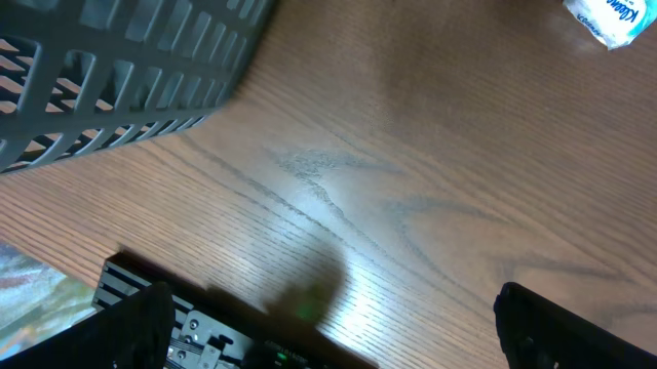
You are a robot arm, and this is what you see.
> What vertical offset, in the gripper frame, lies between the packet located at <617, 19> and the gripper's approach axis in millimeters? Use a full sentence.
Seen from the wrist camera, the packet located at <617, 19> sits off the gripper axis vertically, at 75 mm up.
> Sideways, where's the packet located at <617, 19> compared to the fingertips in millimeters? Use a full sentence.
The off-center distance of the packet located at <617, 19> from the gripper centerline is 202 mm to the right.
> how much further forward from the gripper tips to the packet located at <617, 19>
In millimeters, please. Use a full sentence.
The approach depth from the fingertips to the packet located at <617, 19> is about 189 mm.
